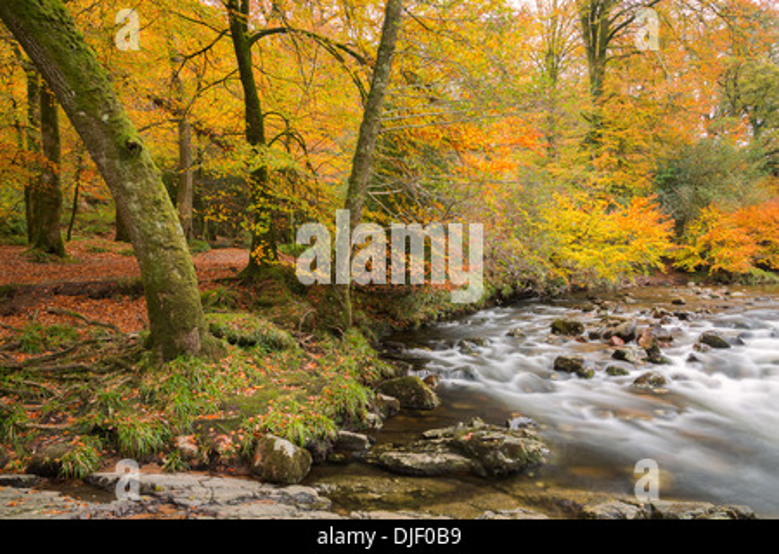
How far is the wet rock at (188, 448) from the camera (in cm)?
377.9
